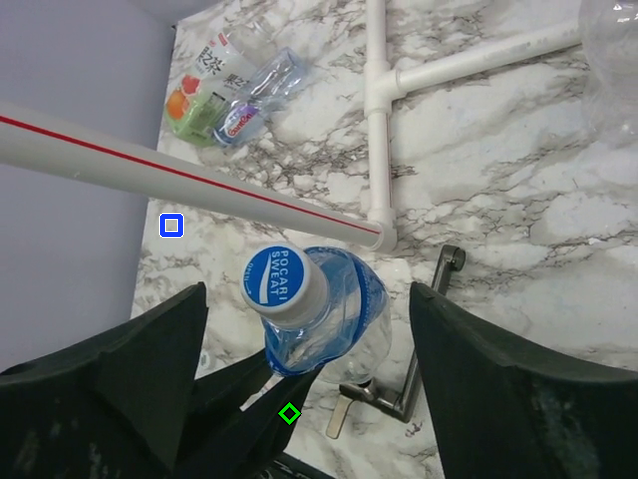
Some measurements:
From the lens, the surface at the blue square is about 28.3 inches away.
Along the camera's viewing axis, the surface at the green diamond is 9.7 inches out.
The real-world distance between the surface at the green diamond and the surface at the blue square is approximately 21.9 inches.
